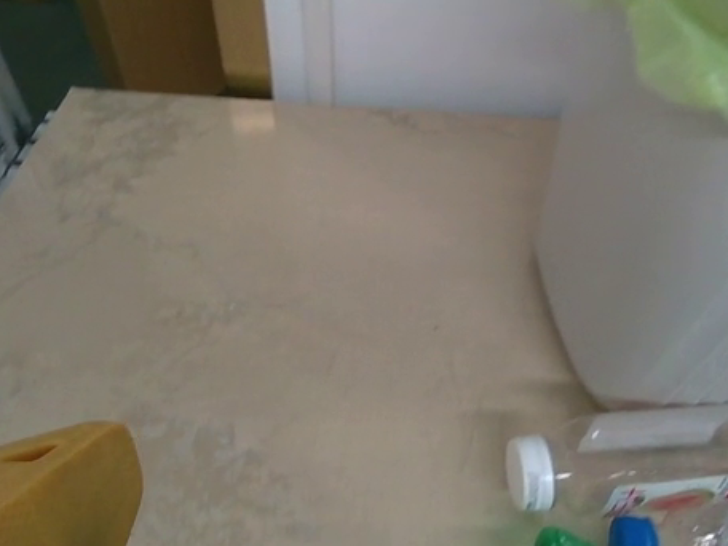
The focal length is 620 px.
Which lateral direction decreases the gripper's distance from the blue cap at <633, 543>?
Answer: Right
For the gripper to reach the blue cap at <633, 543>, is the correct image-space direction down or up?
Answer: Down
